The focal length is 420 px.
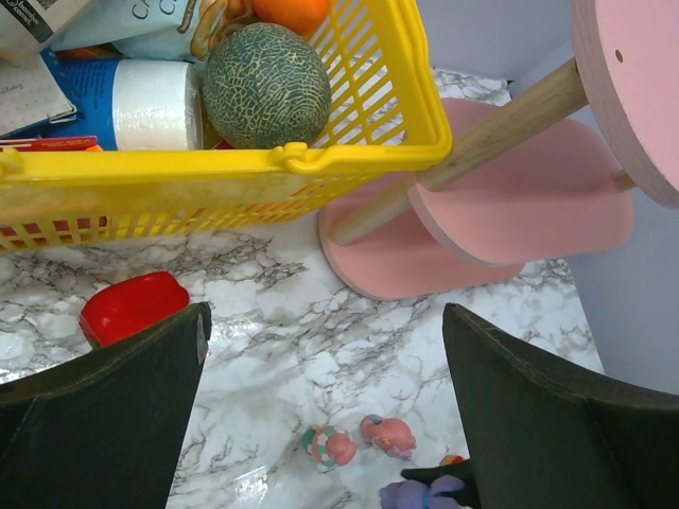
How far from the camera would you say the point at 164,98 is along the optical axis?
33.7cm

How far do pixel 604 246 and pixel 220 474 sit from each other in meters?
0.505

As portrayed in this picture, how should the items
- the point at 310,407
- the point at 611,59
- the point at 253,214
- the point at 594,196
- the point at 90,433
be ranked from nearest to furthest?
the point at 90,433 → the point at 611,59 → the point at 253,214 → the point at 310,407 → the point at 594,196

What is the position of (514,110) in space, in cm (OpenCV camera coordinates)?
(11.8, -10.3, 28.4)

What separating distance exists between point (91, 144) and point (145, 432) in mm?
256

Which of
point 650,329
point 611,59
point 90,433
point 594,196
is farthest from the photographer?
point 650,329

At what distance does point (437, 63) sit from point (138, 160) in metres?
0.684

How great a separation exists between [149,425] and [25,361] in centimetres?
33.8

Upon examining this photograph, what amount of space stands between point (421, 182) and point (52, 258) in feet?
1.137

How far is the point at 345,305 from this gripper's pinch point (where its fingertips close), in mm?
379

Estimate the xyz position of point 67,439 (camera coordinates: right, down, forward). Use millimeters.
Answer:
(-49, 32, 73)

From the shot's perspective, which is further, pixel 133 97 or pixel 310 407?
pixel 310 407

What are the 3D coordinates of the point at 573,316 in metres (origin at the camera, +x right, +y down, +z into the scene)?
(0.428, 0.105, 0.763)

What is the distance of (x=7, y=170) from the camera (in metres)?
0.181

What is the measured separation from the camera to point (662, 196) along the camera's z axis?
25.6 centimetres

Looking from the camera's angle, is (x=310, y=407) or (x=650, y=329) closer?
(x=310, y=407)

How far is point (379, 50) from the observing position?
39.1cm

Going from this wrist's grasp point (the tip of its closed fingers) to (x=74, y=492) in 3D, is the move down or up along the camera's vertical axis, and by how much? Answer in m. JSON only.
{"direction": "down", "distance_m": 0.024}

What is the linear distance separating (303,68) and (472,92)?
55.0 cm

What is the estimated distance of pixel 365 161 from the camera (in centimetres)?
28.1

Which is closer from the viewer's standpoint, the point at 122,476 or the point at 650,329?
the point at 122,476

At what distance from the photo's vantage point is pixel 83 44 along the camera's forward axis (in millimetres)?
316

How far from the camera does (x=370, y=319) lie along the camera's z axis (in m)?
0.540

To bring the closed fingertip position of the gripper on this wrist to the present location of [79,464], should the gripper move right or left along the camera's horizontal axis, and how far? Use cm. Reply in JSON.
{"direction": "left", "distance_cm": 4.2}

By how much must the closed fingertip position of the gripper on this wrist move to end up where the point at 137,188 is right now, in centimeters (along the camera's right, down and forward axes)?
(-12.4, -6.4, 11.4)

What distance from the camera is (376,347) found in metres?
0.533

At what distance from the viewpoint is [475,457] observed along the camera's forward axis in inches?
4.43
